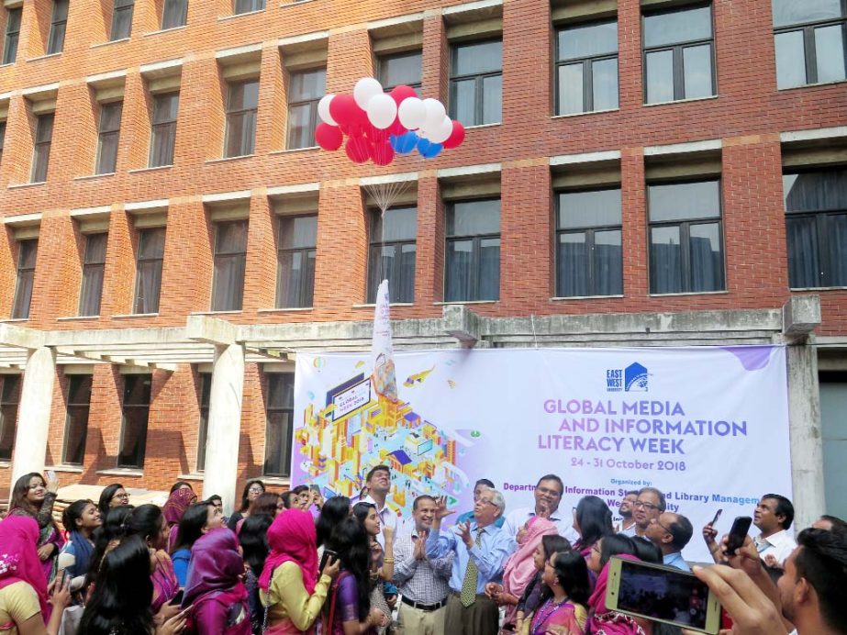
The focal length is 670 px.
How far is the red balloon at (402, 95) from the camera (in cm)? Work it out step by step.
Edge pixels: (393, 98), (413, 88)
True size: about 29.5 cm
Apparent size = sqrt((413 - 393)^2 + (98 - 88)^2) = 22 px
Depth = focal length * true size / apparent size = 670 * 29.5 / 22 = 898.4 cm
